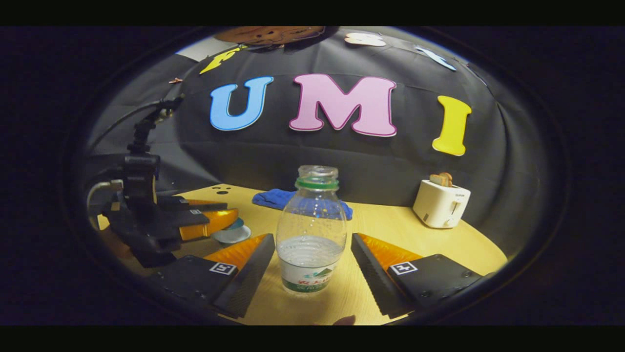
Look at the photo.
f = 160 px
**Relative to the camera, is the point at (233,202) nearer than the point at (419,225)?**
No

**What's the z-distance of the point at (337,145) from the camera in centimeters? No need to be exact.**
60 centimetres or so.

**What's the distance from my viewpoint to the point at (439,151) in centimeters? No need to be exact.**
The depth is 52 centimetres.

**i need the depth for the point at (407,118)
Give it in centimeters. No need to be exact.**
The point at (407,118) sits about 50 centimetres away.

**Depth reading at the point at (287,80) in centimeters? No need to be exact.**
Looks like 52 centimetres.

